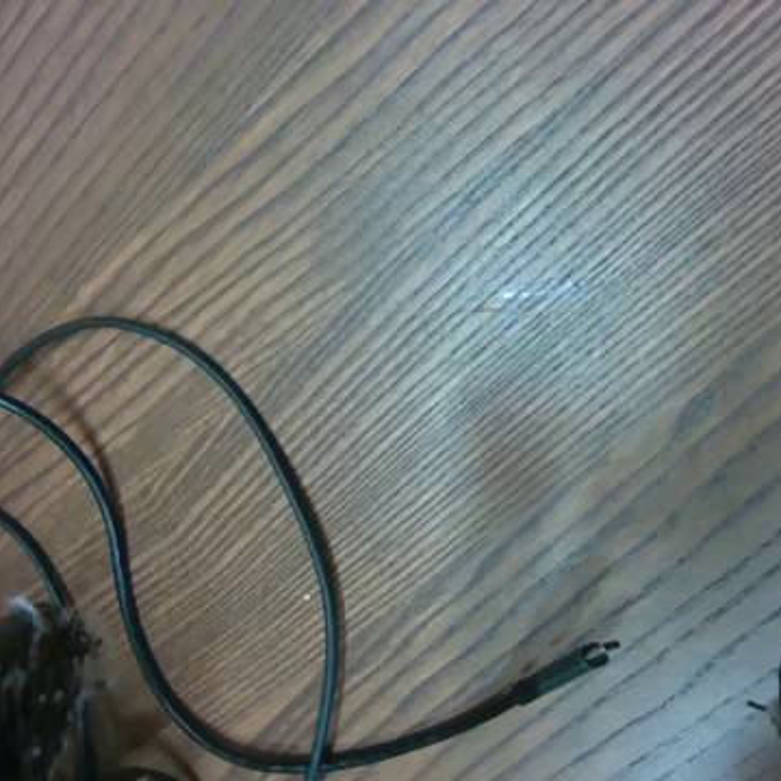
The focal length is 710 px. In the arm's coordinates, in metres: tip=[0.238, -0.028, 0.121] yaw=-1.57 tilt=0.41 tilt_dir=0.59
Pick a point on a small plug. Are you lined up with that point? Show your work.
Small plug: pixel (586, 658)
Spot straight below the gripper: (542, 460)
Offset right in the picture ≈ 0.016 m
Offset up in the picture ≈ -0.060 m
Picture right, in the arm's axes = (cos(yaw), sin(yaw)) = (cos(-1.57), sin(-1.57)) = (0.001, -1.000)
Picture up, in the arm's axes = (-sin(yaw), cos(yaw)) = (1.000, 0.001)
Move = offset right * picture right + offset up * picture up = 0.016 * (0.001, -1.000) + (-0.060) * (1.000, 0.001) = (-0.060, -0.016) m
New position = tip + move = (0.238, -0.028) + (-0.060, -0.016) = (0.178, -0.044) m
Length of the move = sqrt((-0.060)^2 + (-0.016)^2) = 0.062 m
Lined up (within 0.02 m)? 0.062 >= 0.02, so no
